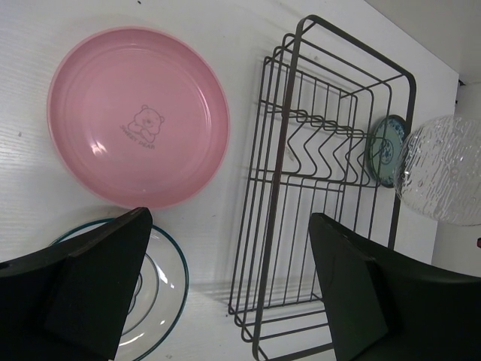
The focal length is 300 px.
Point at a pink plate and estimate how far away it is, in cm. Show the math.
Pixel: (137, 113)
Edges: (47, 114), (227, 120)
Span in pixels = √((227 − 47)² + (120 − 114)²) = 180 px
Physical span ≈ 19.6 cm
Distance = focal length × physical span ÷ span in pixels = 300 × 19.6 ÷ 180 = 32.7 cm
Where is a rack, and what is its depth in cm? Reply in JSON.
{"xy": [323, 101], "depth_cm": 50.5}
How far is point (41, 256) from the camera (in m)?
0.086
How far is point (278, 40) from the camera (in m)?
0.443
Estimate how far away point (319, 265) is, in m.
0.132
